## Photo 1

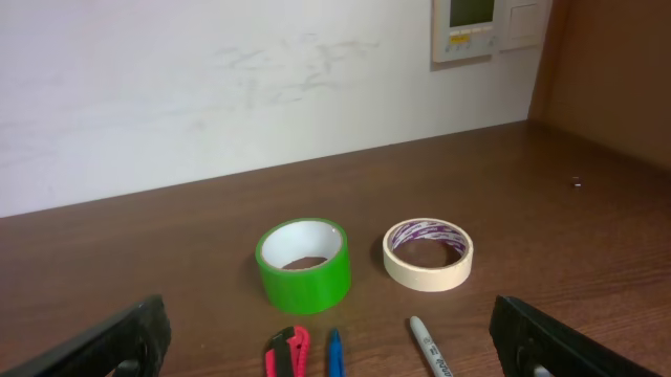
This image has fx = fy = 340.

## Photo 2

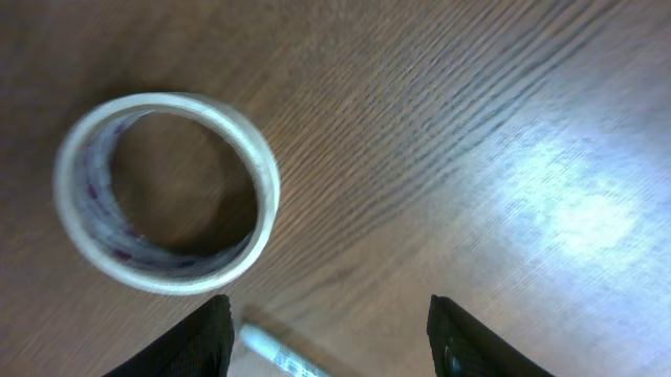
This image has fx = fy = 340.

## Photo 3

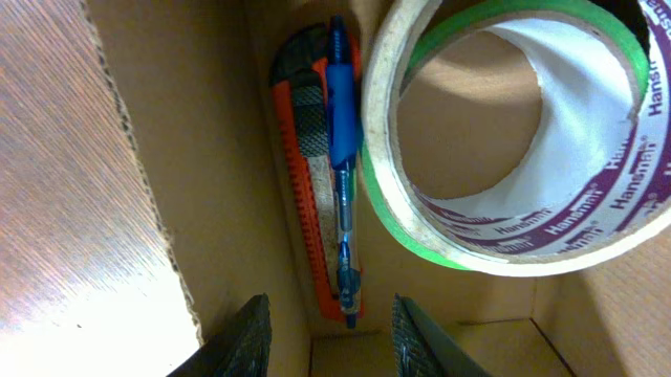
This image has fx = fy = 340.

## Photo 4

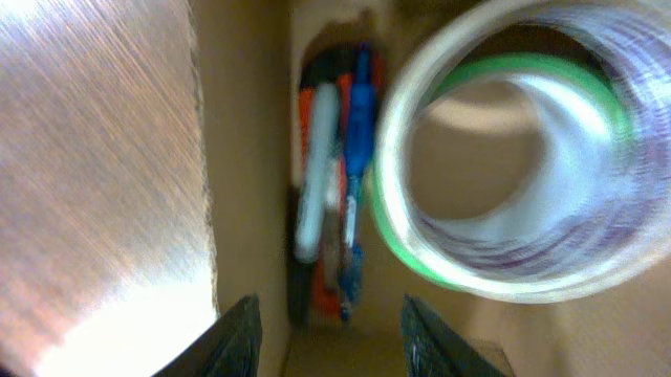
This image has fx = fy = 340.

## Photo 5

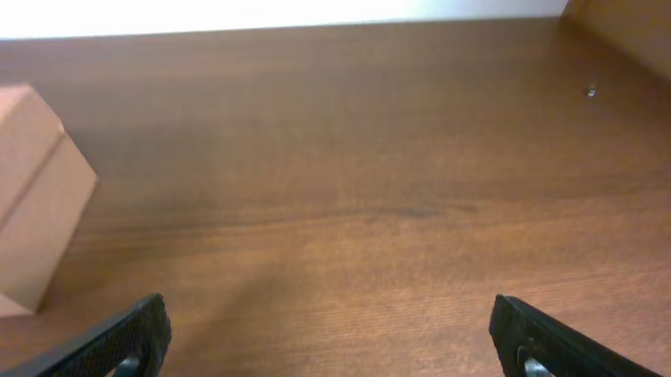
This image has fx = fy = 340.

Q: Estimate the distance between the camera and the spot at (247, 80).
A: 454 millimetres
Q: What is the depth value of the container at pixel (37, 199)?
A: 246 millimetres
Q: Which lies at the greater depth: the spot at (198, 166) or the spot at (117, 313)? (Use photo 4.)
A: the spot at (117, 313)
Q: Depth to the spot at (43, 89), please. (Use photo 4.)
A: 178 millimetres
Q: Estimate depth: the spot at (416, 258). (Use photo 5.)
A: 274 millimetres
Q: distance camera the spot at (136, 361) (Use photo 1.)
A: 81 millimetres
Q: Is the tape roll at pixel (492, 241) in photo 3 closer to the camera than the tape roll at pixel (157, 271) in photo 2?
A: yep
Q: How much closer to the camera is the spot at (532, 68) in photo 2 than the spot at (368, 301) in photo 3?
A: 31 millimetres
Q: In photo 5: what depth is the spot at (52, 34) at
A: 530 millimetres
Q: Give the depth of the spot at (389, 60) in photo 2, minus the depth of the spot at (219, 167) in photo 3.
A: 56 millimetres
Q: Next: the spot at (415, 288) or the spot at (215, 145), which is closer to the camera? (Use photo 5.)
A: the spot at (415, 288)
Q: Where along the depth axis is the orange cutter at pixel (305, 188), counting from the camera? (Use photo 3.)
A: 152 millimetres
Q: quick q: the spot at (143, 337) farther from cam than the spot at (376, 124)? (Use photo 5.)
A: nope
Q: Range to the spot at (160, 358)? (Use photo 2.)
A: 60 millimetres
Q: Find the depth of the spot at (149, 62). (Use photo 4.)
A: 169 millimetres
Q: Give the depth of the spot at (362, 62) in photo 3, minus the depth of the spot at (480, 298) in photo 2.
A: -57 millimetres
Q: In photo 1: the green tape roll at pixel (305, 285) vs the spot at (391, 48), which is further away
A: the spot at (391, 48)
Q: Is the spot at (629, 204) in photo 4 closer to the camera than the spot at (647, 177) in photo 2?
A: yep
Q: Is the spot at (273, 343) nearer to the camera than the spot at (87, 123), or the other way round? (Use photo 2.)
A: the spot at (87, 123)
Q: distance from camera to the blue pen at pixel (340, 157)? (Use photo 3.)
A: 137 millimetres
